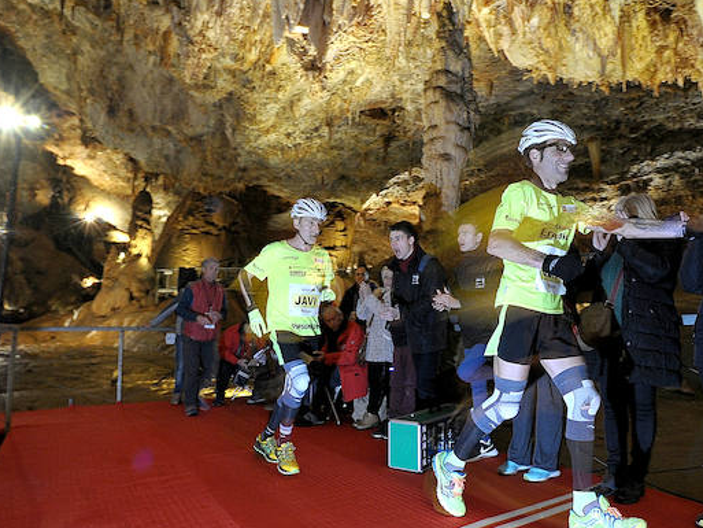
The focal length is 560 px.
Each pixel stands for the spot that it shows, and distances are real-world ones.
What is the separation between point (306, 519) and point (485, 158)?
39.4 feet

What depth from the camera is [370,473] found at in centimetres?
408

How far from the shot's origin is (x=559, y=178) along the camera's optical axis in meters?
3.00

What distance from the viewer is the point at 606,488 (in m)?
3.43

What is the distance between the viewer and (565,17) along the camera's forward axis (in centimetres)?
767

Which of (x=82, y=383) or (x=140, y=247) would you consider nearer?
(x=82, y=383)

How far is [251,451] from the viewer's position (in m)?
4.87

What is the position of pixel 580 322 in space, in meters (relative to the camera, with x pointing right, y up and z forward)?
(1.62, -0.41, 3.81)

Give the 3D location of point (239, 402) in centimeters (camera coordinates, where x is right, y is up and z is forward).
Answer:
(-148, -187, 770)

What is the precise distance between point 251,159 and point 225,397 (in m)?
9.01

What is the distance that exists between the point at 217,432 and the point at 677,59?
8274 millimetres

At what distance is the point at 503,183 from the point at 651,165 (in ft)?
12.3

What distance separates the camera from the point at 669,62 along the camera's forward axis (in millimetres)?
8208

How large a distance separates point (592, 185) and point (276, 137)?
8116 mm

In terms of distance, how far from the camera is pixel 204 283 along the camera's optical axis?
23.3ft

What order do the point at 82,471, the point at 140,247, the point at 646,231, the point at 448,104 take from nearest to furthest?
the point at 646,231 → the point at 82,471 → the point at 448,104 → the point at 140,247

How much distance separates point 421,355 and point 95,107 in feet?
37.9

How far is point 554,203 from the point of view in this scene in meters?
2.99

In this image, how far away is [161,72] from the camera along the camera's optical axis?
12521 mm

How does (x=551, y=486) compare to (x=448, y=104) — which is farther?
(x=448, y=104)

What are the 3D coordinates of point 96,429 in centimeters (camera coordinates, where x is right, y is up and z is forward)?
(-258, -170, 599)

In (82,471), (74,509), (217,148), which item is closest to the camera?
(74,509)

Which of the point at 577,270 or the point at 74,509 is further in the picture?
the point at 74,509
